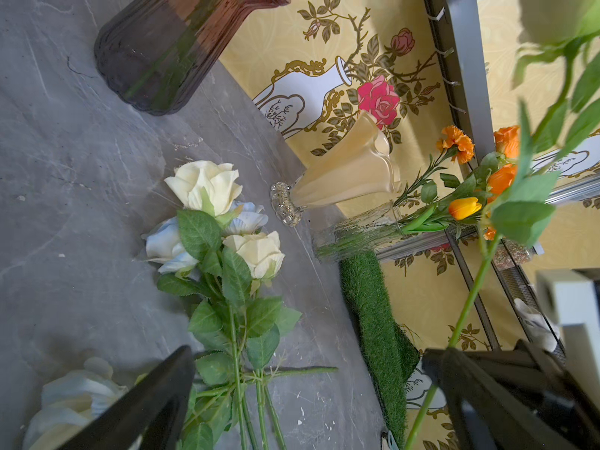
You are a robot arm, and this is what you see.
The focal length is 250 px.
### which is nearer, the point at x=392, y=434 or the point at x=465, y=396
The point at x=465, y=396 is nearer.

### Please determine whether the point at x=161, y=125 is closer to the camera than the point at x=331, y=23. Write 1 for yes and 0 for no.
1

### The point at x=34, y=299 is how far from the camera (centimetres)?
Around 20 cm.

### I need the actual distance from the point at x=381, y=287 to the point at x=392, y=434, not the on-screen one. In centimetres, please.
Close to 37 cm.

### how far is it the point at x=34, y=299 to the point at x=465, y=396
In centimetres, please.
approx 27 cm

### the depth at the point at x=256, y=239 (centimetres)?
30 cm or so.

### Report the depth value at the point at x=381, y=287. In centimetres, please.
The depth is 84 cm.

